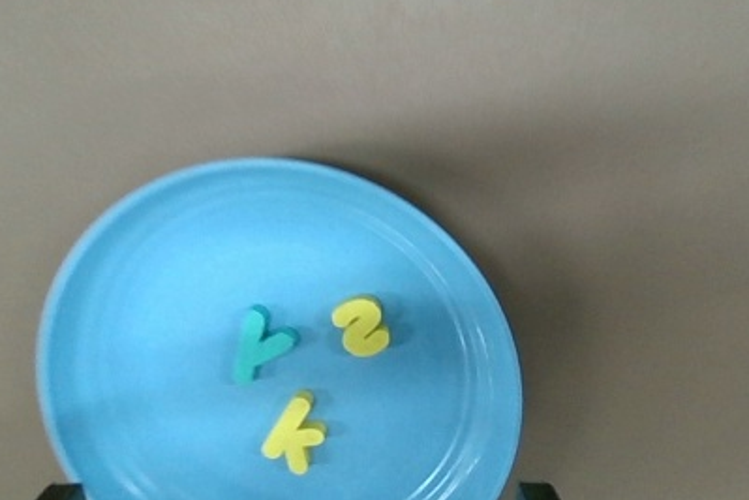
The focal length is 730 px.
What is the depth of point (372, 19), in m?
0.279
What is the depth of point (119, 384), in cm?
31.1
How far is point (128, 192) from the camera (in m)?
0.305
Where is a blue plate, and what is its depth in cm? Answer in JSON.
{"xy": [149, 418], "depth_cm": 31.6}
